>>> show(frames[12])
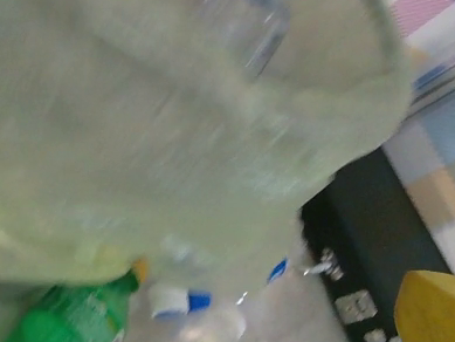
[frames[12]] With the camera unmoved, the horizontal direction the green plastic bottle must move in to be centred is right.
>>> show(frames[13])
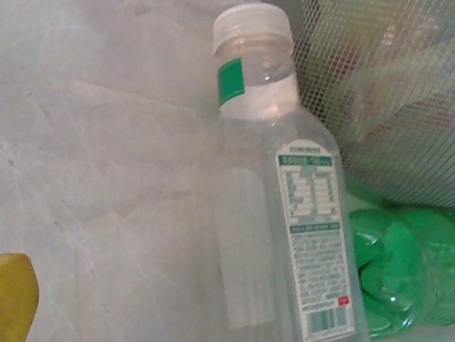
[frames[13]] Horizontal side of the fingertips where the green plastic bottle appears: right
